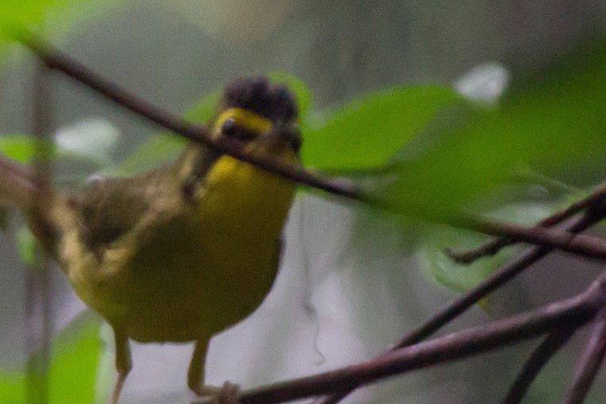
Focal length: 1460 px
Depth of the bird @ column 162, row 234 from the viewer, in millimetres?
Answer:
The bird @ column 162, row 234 sits about 265 mm away.
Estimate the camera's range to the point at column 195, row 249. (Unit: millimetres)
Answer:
Close to 262 mm.
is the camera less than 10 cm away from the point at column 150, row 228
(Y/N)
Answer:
N.
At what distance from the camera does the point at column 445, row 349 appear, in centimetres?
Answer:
Approximately 19.3 cm.
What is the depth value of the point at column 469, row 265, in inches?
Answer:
The camera is 8.7 in from the point at column 469, row 265.
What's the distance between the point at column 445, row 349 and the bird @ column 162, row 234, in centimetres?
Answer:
Straight line: 8.4 cm.
